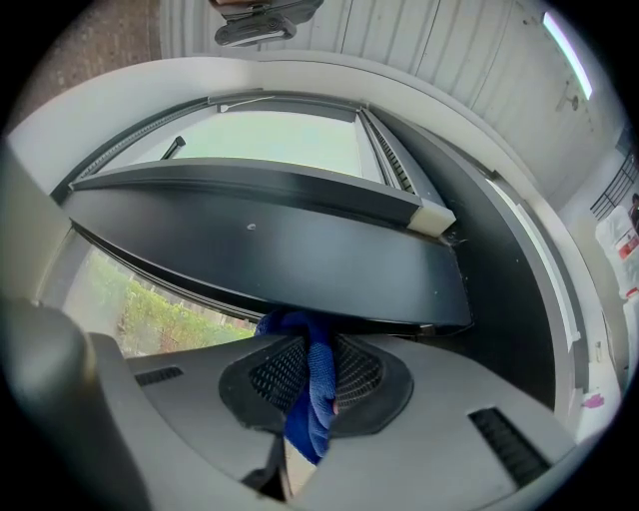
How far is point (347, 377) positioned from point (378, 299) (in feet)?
0.199

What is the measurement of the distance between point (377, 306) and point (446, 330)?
0.079 m

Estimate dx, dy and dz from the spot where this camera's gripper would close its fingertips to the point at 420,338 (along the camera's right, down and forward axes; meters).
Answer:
(0.102, 0.028, 0.007)

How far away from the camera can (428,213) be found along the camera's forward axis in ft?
0.311

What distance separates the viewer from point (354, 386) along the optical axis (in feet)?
0.237

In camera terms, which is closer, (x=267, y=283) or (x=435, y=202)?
(x=267, y=283)

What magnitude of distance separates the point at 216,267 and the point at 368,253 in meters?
0.084

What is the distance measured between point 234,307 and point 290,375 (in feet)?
0.238

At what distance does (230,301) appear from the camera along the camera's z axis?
113 millimetres

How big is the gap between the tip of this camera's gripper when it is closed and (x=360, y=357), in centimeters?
4.6

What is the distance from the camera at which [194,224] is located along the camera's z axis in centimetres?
8.0

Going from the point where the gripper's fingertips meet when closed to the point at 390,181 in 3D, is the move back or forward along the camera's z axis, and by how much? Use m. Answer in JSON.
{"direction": "forward", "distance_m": 0.046}

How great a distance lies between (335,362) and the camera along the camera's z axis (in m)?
0.096

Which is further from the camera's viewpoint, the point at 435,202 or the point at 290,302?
the point at 435,202

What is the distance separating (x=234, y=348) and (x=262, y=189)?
101 millimetres

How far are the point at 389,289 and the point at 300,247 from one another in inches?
2.11

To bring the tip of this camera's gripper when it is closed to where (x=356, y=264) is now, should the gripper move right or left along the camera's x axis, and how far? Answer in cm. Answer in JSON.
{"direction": "right", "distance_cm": 2.8}

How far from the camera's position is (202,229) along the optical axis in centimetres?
7.9

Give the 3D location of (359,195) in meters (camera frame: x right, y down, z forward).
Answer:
(0.027, -0.038, 0.094)

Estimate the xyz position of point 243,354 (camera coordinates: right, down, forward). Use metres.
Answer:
(-0.038, 0.051, 0.062)

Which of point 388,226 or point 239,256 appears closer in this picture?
point 239,256

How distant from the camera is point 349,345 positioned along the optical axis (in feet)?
0.271

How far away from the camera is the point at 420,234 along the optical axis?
104 mm

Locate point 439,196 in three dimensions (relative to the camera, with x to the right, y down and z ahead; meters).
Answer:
(0.109, -0.050, 0.109)

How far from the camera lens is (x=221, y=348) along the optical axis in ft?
0.210
